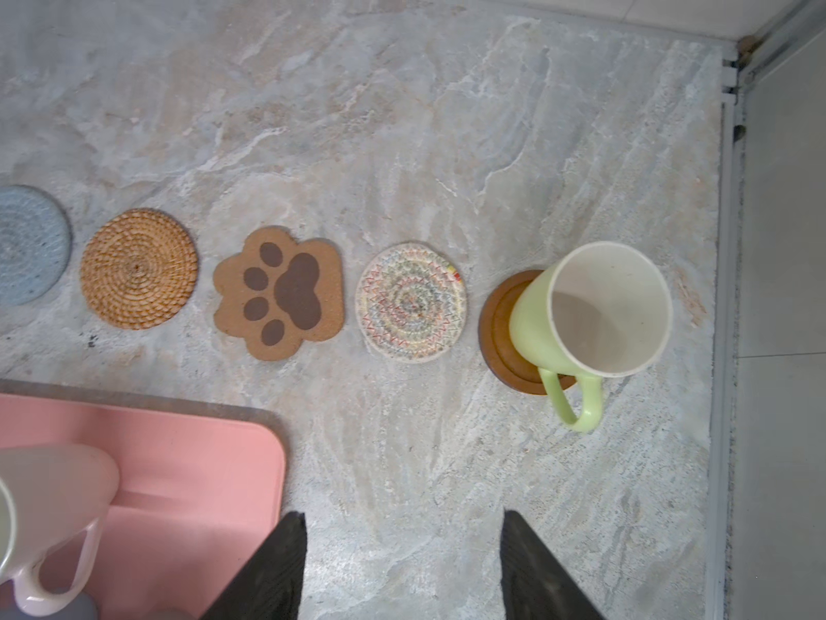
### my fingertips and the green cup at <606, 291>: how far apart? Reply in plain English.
Right now, the green cup is 9.7 inches from the gripper tips.

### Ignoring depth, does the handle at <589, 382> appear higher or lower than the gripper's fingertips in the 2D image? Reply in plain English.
The handle at <589, 382> is higher in the 2D image.

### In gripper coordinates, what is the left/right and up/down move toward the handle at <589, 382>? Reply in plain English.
The alignment correction needed for the handle at <589, 382> in the gripper's own frame is 5.0 inches to the right and 1.9 inches down.

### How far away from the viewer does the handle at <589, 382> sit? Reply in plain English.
The handle at <589, 382> has a depth from the camera of 9.2 inches.

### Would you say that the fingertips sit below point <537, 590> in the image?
No.

